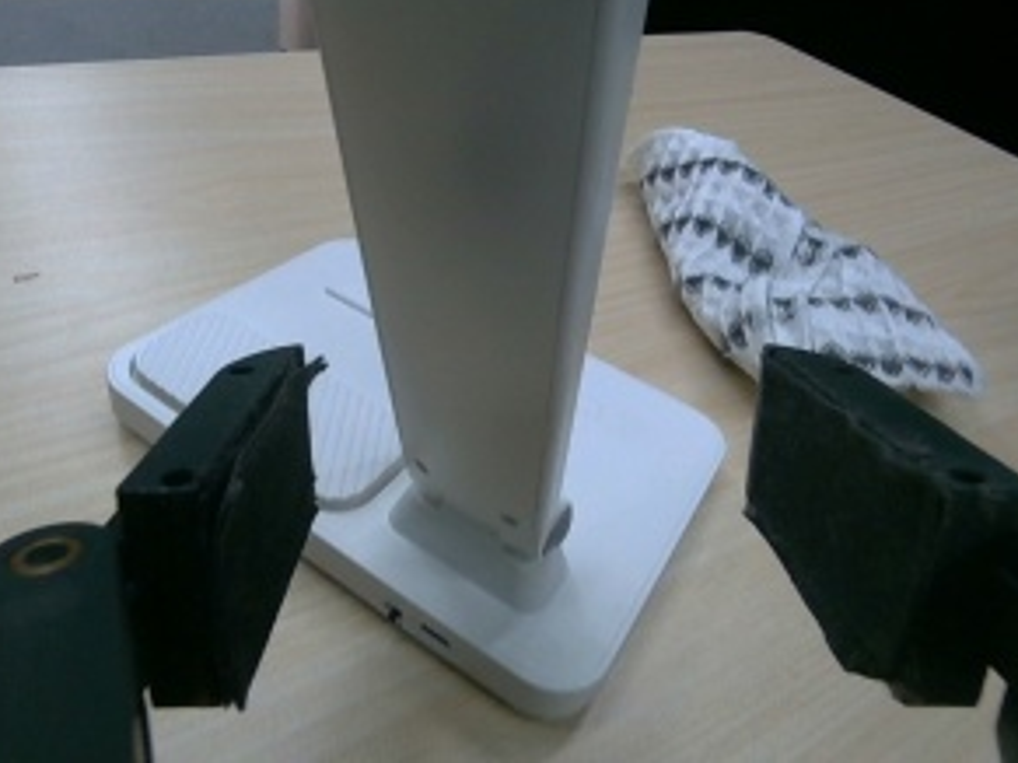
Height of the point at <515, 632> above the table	15 mm
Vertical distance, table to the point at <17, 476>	0 mm
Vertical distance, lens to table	187 mm
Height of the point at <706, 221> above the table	33 mm
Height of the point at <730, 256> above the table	23 mm
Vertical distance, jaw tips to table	110 mm
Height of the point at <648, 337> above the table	0 mm
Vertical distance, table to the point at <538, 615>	15 mm
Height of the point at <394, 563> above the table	16 mm
